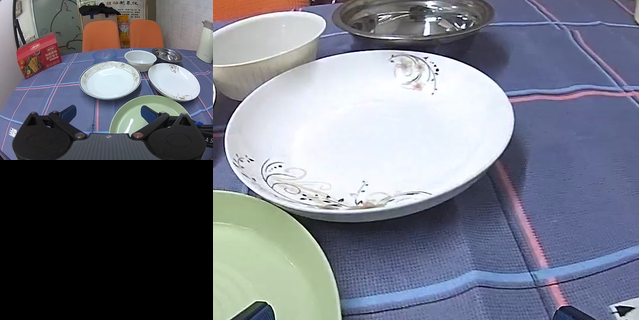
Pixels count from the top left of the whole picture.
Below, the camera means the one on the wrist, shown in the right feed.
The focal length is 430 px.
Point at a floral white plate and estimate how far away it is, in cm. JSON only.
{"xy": [370, 132], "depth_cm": 27.8}
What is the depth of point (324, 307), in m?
0.17
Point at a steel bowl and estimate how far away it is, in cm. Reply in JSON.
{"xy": [413, 17], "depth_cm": 38.1}
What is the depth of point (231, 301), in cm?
18.4
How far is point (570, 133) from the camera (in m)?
0.28
